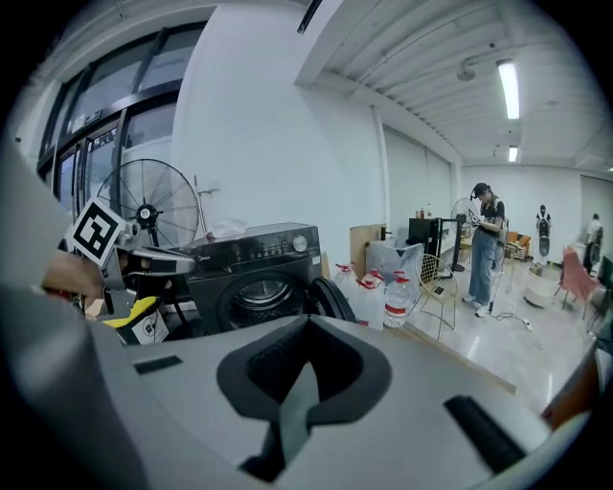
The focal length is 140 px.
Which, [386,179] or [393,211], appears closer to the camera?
[386,179]

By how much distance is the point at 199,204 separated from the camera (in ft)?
3.387

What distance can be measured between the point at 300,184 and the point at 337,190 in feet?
1.443

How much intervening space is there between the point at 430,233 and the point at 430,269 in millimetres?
581

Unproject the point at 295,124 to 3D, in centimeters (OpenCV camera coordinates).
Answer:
(-13.9, -122.2, 122.2)

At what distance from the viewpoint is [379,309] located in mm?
929

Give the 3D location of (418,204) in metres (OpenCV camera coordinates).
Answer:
(2.164, -0.808, 2.432)

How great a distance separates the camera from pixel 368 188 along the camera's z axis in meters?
1.702

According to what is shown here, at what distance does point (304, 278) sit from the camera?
66.6 centimetres

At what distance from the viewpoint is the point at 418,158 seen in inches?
90.81

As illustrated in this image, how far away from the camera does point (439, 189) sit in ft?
9.254

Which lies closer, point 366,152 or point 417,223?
point 366,152

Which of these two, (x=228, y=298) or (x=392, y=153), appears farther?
(x=392, y=153)

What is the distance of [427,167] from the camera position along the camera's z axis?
2500 mm

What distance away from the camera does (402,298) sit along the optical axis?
1.146 m

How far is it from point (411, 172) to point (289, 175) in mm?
2420

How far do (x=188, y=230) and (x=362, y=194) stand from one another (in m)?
1.883
